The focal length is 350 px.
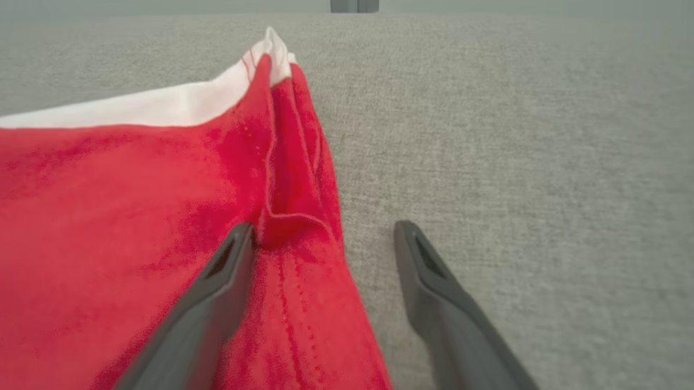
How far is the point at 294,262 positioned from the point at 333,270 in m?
0.011

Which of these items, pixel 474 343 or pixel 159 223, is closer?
pixel 474 343

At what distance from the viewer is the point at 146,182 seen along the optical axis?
0.345 feet

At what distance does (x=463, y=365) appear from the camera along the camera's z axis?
0.066 m

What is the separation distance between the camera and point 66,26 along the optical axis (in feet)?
0.769

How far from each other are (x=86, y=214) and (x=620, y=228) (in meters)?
0.152

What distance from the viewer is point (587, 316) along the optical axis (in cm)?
8.5

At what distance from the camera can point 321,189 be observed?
0.107m

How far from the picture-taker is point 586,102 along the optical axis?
5.54 inches

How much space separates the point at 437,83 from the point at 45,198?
0.150 meters

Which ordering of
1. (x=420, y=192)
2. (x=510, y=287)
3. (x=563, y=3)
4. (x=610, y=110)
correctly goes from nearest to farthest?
(x=510, y=287) < (x=420, y=192) < (x=610, y=110) < (x=563, y=3)

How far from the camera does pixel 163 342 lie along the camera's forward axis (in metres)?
0.063

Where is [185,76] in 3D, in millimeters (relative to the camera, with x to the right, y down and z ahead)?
(-78, -57, 164)

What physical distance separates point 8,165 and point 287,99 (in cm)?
9.7

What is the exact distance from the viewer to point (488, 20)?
0.648 feet

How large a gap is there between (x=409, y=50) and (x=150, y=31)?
165 mm

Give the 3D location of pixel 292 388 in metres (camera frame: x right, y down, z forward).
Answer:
(-0.011, 0.040, 0.071)

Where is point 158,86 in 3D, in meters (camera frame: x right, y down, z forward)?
(-0.089, -0.051, 0.158)

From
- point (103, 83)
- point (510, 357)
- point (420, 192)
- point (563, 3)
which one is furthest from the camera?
point (563, 3)

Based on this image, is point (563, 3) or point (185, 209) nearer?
point (185, 209)

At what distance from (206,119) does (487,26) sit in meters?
0.155

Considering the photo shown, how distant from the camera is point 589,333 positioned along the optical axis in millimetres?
82

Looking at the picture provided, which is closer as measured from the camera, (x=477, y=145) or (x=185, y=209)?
(x=185, y=209)
